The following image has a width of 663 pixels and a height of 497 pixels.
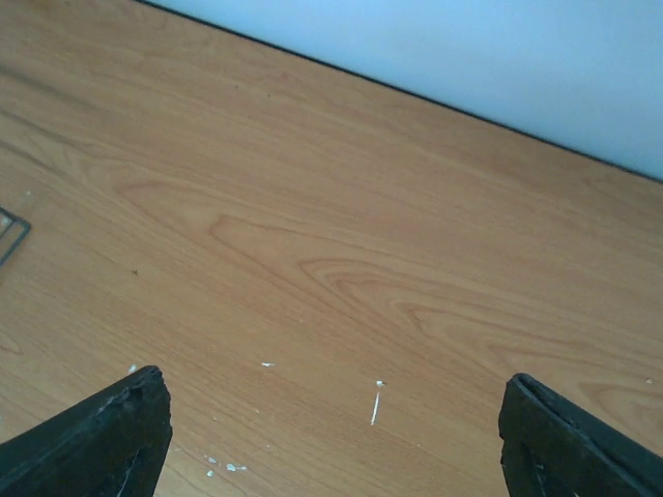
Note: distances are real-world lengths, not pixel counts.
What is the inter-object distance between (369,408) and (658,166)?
0.321 metres

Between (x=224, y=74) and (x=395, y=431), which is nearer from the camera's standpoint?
(x=395, y=431)

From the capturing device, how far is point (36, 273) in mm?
372

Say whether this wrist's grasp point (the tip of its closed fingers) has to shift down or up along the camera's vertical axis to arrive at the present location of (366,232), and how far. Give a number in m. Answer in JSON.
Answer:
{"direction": "up", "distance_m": 0.045}

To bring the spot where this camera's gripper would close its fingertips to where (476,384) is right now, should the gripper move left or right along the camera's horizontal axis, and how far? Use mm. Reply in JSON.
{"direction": "right", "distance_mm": 110}

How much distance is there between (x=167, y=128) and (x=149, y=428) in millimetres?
384

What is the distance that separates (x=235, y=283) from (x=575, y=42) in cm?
31.8

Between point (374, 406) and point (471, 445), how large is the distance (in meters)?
0.076

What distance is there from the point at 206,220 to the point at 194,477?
0.697ft

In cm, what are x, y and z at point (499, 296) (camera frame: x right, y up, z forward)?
(13.8, -4.1, 33.0)

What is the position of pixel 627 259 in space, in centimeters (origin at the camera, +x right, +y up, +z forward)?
(24.4, -1.1, 33.1)

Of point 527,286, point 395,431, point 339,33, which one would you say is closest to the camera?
point 395,431

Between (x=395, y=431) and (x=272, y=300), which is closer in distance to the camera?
(x=395, y=431)

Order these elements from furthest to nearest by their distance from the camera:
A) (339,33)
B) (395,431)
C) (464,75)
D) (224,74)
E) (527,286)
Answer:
(224,74)
(339,33)
(464,75)
(527,286)
(395,431)

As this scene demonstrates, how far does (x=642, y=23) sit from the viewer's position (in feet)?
0.828

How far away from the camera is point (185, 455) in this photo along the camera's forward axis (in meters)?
0.312

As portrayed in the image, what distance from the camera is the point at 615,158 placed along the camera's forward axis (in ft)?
1.179

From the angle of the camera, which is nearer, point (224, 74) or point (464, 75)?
point (464, 75)

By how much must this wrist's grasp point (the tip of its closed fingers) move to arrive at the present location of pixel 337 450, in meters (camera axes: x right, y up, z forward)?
(0.003, -0.122, 0.208)

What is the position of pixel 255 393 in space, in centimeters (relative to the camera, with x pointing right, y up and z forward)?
(-6.0, -11.7, 32.2)

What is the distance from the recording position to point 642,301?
12.56 inches

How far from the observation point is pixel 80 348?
0.346 metres

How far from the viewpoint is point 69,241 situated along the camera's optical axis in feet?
1.245

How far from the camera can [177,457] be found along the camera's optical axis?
1.023ft

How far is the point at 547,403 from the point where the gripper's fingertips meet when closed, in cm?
4.4

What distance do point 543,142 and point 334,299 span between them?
24.0 cm

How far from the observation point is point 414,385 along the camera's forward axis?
1.030 ft
